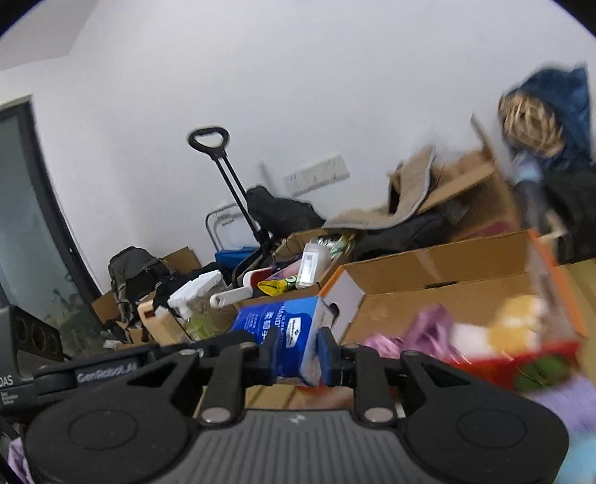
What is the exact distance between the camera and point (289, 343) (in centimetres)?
13.3

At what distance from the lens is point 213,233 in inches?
52.95

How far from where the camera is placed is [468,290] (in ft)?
1.189

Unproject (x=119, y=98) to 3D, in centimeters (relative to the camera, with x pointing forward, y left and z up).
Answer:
(117.4, 108.9, 103.4)

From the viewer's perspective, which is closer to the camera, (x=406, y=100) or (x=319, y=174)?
(x=406, y=100)

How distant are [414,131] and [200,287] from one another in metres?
0.787

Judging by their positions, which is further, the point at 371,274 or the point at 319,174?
the point at 319,174

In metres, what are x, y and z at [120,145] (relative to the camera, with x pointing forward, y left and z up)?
(1.336, 1.112, 0.773)

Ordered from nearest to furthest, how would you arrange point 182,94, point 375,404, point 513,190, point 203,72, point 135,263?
point 375,404, point 513,190, point 203,72, point 182,94, point 135,263

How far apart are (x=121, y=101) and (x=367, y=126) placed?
143.8 centimetres

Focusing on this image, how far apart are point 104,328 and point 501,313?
1826 millimetres

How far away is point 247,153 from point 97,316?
1.385 m

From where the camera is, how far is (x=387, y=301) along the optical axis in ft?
1.448

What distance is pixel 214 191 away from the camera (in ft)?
4.007

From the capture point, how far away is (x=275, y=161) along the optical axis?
103.5cm

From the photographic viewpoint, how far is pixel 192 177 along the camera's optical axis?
1.241 m

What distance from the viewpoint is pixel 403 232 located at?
0.461 meters
